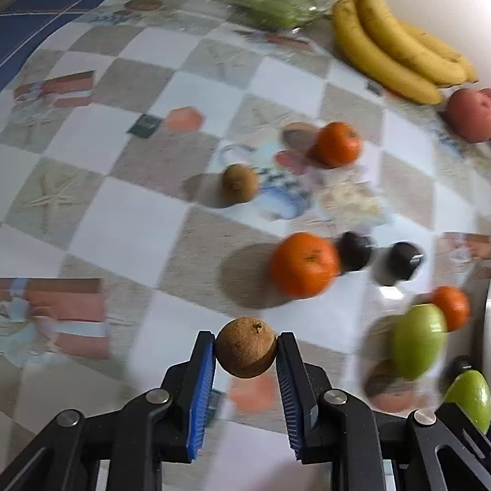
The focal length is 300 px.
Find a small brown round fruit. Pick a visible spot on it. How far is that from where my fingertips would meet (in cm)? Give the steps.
Where the fingertips would meet: at (241, 339), depth ≈ 13.1 cm
Small brown round fruit: at (245, 347), depth ≈ 11.3 cm
Ahead = object depth - fingertip depth = 11.3 - 13.1 = -1.8 cm
Right of the fingertips ≈ 0.2 cm
Down from the fingertips ≈ -0.1 cm
Straight-line distance = √(ahead² + right² + down²) = √((-1.8)² + 0.2² + (-0.1)²) = 1.8 cm
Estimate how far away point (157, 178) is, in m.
0.20
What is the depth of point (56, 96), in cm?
20.4
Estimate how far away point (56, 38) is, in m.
0.22
